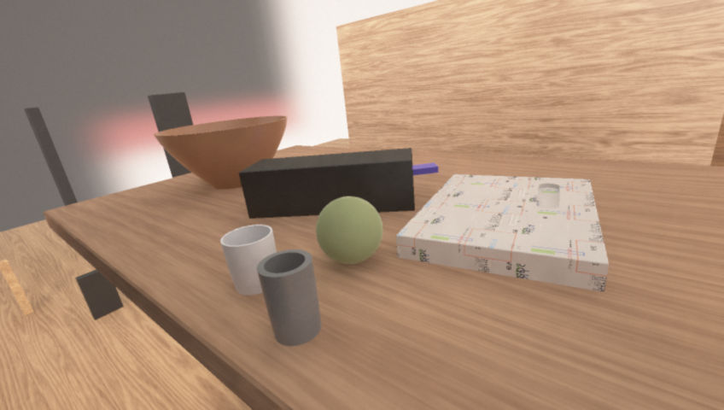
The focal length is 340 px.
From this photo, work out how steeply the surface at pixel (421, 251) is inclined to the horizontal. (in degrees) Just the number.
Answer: 90
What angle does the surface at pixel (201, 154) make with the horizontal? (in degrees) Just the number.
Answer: 60
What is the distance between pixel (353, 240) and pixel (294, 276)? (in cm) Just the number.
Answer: 7.9
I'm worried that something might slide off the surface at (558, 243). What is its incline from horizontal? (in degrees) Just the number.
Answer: 0
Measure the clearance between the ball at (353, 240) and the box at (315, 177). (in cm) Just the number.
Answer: 8.0
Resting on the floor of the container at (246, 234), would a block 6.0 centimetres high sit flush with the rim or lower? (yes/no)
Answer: no
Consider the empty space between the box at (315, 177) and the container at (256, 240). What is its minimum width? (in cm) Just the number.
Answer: 12.2
